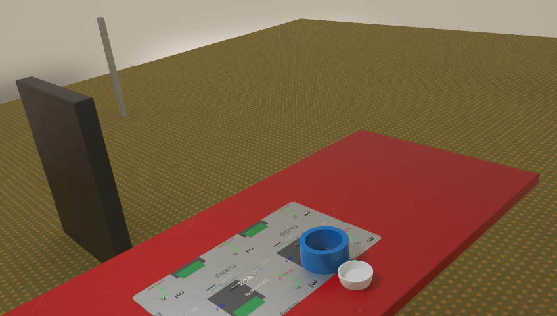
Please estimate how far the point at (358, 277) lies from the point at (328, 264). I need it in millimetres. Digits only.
64
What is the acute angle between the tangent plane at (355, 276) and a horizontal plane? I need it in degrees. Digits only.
0
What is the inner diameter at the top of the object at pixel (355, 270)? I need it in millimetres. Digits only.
62
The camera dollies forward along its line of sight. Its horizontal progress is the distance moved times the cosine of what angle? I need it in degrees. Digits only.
24
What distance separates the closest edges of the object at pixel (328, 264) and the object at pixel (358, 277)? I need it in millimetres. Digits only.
8
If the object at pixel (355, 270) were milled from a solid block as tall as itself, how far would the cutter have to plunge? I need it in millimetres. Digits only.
17
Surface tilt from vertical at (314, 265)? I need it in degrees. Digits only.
0
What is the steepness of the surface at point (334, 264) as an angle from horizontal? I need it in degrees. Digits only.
90
